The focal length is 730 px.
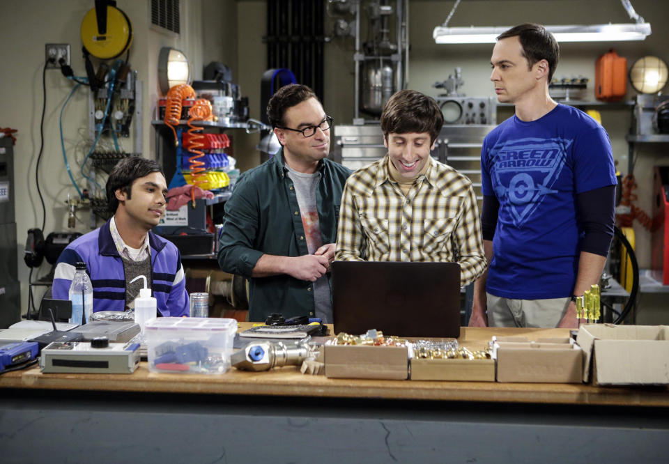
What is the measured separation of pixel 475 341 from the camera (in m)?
2.11

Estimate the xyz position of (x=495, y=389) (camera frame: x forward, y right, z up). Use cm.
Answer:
(171, 38, -37)

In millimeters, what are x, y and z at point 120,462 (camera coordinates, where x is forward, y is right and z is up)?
(1799, -529, -571)

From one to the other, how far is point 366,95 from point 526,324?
443 centimetres

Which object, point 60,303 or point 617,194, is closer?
point 60,303

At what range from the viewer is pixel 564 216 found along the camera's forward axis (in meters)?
2.42

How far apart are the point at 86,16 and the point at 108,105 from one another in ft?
1.94

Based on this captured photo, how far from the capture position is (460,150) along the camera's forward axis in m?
6.24

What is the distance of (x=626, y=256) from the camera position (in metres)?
5.99

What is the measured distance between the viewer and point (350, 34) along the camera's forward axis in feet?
23.2

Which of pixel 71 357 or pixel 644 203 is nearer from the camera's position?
pixel 71 357

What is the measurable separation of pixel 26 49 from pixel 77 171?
2.93 ft

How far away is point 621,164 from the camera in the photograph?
6.88 metres

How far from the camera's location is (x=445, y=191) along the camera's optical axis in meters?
2.24

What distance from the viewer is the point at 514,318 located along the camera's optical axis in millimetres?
2518

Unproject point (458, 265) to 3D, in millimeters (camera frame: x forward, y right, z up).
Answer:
(1932, 331, -88)

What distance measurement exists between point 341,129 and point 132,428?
4.68 meters

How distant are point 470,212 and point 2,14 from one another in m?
4.06

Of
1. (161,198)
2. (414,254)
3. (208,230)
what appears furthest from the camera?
(208,230)

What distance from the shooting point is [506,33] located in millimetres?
2455

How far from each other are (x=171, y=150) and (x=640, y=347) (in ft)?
13.2

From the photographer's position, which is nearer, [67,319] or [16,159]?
[67,319]

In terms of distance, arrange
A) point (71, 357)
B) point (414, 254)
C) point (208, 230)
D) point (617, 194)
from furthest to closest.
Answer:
point (617, 194) > point (208, 230) > point (414, 254) > point (71, 357)
